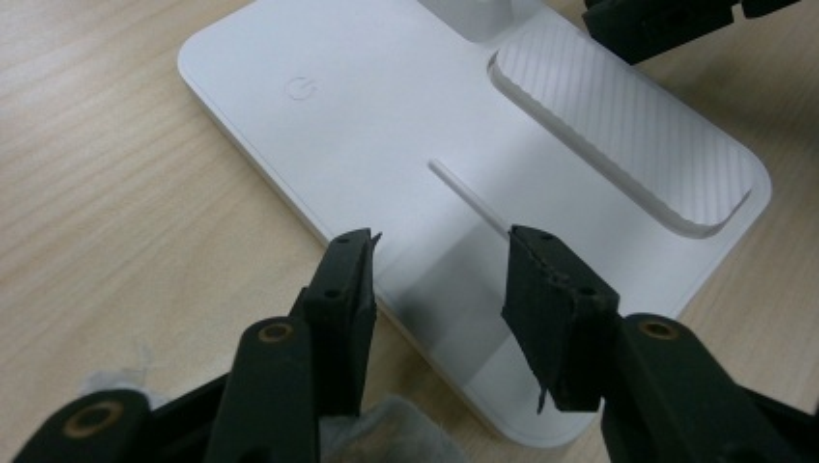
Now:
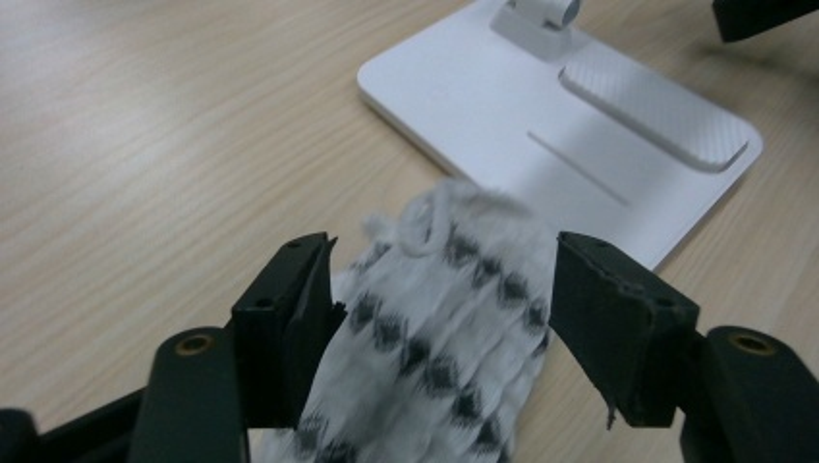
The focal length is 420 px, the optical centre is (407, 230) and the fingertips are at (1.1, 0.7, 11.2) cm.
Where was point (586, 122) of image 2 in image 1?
[523, 147]
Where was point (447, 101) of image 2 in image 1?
[309, 104]
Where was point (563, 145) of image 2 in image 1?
[481, 186]
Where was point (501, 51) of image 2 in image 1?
[405, 18]
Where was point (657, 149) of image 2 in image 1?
[625, 196]
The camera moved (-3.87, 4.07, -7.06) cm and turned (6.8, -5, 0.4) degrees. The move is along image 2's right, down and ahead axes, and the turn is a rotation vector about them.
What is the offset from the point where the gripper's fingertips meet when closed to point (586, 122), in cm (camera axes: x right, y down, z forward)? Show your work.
In image 1: (523, 147)
Lens distortion: small
With the camera's turn undone = (523, 147) rotated by (-6.8, 5, -0.4) degrees = (561, 195)
Parallax in y = 195 - 122 = 73 px
Pixels from centre = 195 - 230 = -35 px
Depth = (focal length * move down - pixels from centre * move ahead) / parallax = (420 * 4.07 - (-35) * (-7.06)) / 73 = (1709.4 - 247.1) / 73 = 1462.3 / 73 = 20.0 cm
Right of the camera = (x - centre x) * depth / focal length = (586 - 407) * 20.0 / 420 = 8.5 cm
Down from the camera = (y - centre y) * depth / focal length = (122 - 230) * 20.0 / 420 = -5.1 cm
Offset = (right, down, depth) - fingertips = (8.5, -5.1, 20.0) - (1.1, 0.7, 11.2) = (7.4, -5.8, 8.8) cm
Would closing now pinch that exact spot? no
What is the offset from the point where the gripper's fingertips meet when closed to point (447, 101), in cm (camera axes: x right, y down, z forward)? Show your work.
In image 1: (309, 104)
Lens distortion: small
With the camera's turn undone = (309, 104) rotated by (-6.8, 5, -0.4) degrees = (348, 159)
Parallax in x = 348 - 447 = -99 px
Pixels from centre = 348 - 407 = -59 px
Depth = (focal length * move right - pixels from centre * move ahead) / parallax = (420 * (-3.87) - (-59) * (-7.06)) / (-99) = (-1625.4 - 416.54) / (-99) = -2041.94 / (-99) = 20.6 cm
Right of the camera = (x - centre x) * depth / focal length = (447 - 407) * 20.6 / 420 = 2.0 cm
Down from the camera = (y - centre y) * depth / focal length = (101 - 230) * 20.6 / 420 = -6.3 cm
Offset = (right, down, depth) - fingertips = (2.0, -6.3, 20.6) - (1.1, 0.7, 11.2) = (0.9, -7.0, 9.4) cm
Would closing now pinch that exact spot? no
